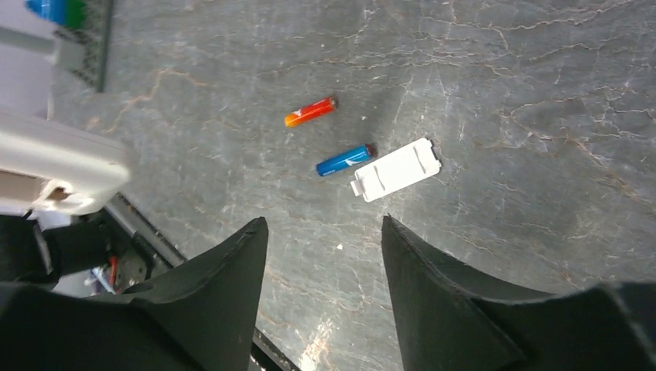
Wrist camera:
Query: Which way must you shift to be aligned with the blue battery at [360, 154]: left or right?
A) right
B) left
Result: A
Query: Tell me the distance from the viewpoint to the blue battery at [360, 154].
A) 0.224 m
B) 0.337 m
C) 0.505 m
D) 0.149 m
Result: A
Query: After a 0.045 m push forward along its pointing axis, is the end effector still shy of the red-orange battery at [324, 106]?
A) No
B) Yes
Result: B
